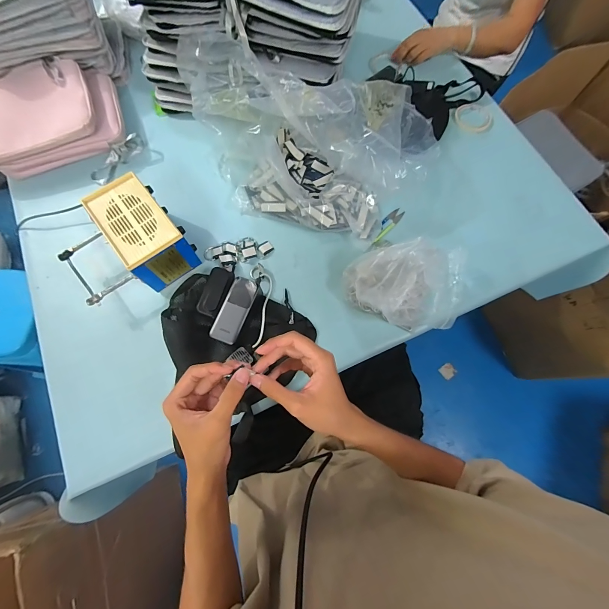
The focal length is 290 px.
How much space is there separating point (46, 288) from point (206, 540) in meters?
0.59

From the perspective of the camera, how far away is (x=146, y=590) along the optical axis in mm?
734

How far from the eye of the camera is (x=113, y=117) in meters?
0.69

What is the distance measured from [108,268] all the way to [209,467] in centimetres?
52.6

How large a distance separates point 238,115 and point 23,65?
20.98 inches

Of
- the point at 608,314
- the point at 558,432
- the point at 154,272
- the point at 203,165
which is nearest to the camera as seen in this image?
the point at 154,272

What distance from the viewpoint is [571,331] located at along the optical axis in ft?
3.20

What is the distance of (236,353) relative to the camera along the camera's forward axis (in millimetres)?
537

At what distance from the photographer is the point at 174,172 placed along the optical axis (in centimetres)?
71.8

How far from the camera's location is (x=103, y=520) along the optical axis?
70.9 centimetres

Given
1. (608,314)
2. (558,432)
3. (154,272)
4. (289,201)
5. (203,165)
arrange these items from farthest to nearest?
1. (558,432)
2. (608,314)
3. (203,165)
4. (289,201)
5. (154,272)

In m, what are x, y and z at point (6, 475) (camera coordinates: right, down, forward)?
(-1.104, 0.634, 1.087)

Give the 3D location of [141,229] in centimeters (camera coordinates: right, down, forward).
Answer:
(-29.7, -13.6, 53.3)

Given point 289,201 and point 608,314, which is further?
point 608,314

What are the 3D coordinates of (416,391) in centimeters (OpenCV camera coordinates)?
(25.2, 19.5, 65.8)

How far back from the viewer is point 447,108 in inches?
29.95

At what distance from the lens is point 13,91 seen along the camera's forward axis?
664 mm

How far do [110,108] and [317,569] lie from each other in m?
0.96

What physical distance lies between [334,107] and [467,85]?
0.48 metres

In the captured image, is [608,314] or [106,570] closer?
[106,570]

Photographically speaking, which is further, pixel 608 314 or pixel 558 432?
pixel 558 432

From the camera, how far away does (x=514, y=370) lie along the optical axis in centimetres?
128.2

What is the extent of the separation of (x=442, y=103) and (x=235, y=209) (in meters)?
0.59
